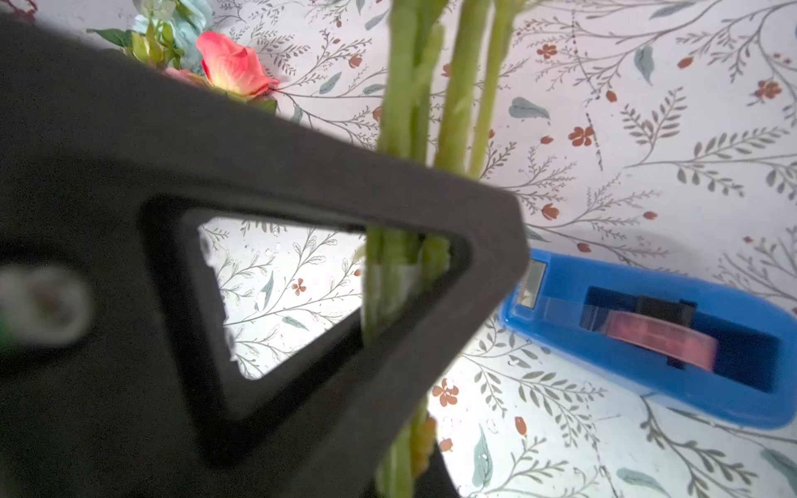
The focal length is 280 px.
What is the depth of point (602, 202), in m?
0.194
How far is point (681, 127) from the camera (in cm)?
19.1
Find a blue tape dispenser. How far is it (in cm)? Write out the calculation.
Position in the image: (682, 338)
Edges: (640, 393), (671, 273)
Size in the image = sqrt((671 - 640)^2 + (393 - 273)^2) = 124 px
Physical size: about 5.7 cm
Depth = focal length * physical size / size in the image = 280 * 5.7 / 124 = 12.9 cm
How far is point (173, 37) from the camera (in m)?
0.339
